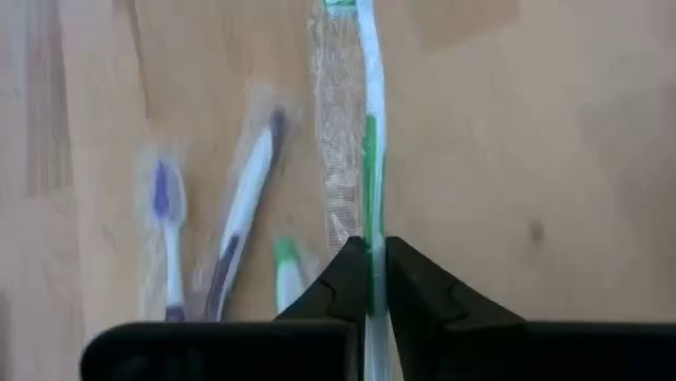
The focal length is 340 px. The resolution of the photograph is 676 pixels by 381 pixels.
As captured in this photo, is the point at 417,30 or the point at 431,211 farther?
the point at 417,30

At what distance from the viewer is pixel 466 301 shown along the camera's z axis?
2.53 inches

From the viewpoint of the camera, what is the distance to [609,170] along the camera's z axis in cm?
13.2

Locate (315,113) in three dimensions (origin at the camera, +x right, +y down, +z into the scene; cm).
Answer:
(-1.1, -3.6, 15.8)

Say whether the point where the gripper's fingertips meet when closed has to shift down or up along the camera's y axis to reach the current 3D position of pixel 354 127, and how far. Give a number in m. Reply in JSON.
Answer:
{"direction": "up", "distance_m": 0.047}

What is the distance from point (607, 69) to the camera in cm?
14.1

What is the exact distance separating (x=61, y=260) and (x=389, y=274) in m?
0.161

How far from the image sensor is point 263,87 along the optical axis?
0.166 m

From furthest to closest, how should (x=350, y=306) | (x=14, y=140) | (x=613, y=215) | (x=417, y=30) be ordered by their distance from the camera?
(x=14, y=140), (x=417, y=30), (x=613, y=215), (x=350, y=306)

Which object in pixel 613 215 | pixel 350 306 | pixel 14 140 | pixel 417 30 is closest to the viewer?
pixel 350 306

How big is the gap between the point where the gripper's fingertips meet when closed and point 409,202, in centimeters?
3.9

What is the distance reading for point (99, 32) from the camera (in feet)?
0.634

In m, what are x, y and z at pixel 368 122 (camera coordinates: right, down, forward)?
(0.013, -0.031, 0.152)

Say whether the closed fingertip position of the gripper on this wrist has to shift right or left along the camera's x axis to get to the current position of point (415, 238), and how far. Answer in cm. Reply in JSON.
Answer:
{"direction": "right", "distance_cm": 2.0}

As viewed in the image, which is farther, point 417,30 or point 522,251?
point 417,30

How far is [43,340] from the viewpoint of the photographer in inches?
5.97

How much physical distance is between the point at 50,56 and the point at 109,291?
5.69 inches

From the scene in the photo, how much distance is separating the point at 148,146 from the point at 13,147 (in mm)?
82

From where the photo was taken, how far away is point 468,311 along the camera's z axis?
0.060 m

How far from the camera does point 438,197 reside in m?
0.140

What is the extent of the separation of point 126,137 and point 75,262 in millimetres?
65

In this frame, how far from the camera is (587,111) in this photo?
0.139 metres

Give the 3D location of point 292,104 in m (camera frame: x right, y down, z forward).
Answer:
(-0.022, -0.041, 0.161)

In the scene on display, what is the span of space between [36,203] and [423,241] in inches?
7.50

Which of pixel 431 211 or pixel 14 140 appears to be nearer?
pixel 431 211

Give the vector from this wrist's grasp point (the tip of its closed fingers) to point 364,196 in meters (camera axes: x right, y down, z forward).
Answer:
(0.000, -0.017, 0.035)

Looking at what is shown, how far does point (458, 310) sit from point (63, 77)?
0.766 ft
